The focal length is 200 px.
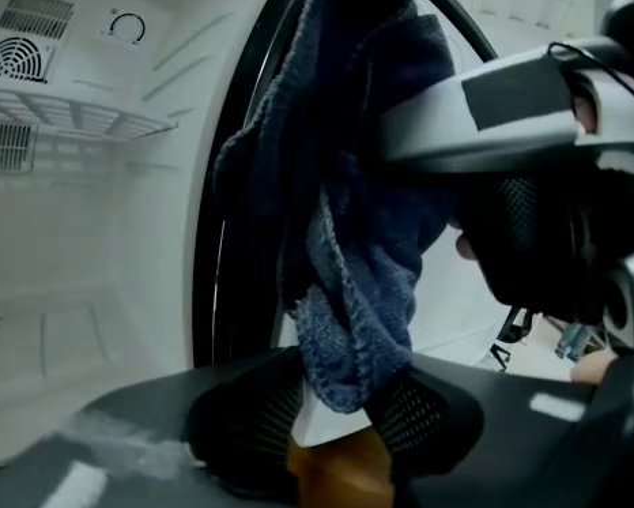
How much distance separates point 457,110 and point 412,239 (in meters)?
0.050

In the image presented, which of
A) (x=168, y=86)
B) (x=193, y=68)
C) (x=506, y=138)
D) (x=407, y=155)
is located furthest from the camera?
(x=168, y=86)

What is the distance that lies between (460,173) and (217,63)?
0.152m

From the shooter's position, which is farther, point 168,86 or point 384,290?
point 168,86

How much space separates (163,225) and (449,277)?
288 millimetres

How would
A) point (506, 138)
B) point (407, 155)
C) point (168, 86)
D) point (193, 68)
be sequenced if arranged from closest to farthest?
point (506, 138)
point (407, 155)
point (193, 68)
point (168, 86)

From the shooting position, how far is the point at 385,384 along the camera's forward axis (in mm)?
70

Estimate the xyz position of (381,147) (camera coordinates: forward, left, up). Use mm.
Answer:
(73, -25, 42)

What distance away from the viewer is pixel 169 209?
125mm

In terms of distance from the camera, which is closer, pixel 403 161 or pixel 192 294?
pixel 403 161

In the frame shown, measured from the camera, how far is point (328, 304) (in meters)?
0.083

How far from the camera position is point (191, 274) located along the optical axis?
0.431 feet

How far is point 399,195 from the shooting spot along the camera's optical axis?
0.080 meters

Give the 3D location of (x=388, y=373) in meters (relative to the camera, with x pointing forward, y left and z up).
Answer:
(0.069, -0.026, -0.045)

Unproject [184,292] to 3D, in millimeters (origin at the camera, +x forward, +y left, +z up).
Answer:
(133, 94, -28)

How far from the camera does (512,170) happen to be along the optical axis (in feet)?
0.156

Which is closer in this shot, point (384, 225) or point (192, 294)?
point (384, 225)

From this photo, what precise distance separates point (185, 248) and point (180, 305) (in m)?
0.045

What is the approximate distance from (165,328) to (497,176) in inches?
9.30

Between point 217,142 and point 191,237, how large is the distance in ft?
0.207

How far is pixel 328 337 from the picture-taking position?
0.079 m

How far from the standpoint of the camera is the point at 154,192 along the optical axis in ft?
0.443

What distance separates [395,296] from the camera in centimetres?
7.7
